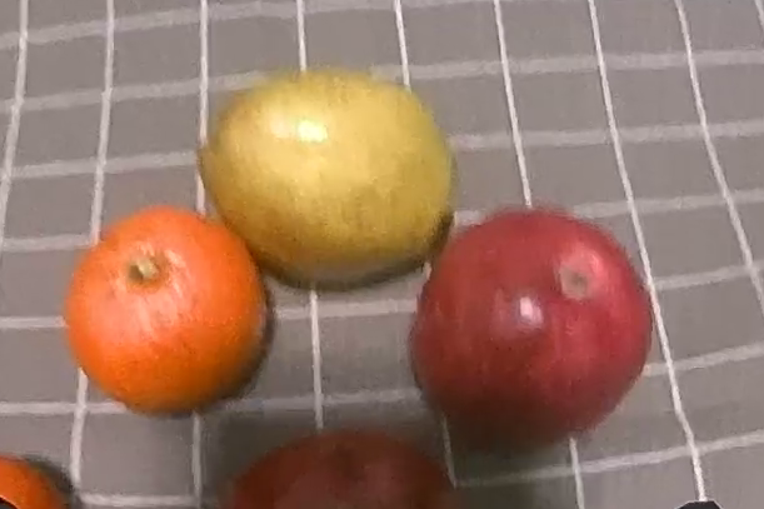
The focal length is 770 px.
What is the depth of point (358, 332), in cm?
26.1
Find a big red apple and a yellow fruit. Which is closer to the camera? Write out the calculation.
Big red apple: pixel (530, 339), depth ≈ 19.6 cm
Yellow fruit: pixel (328, 170), depth ≈ 21.8 cm
Comparison: 19.6 < 21.8
Closer: big red apple
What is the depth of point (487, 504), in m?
0.232
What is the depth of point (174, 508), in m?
0.233
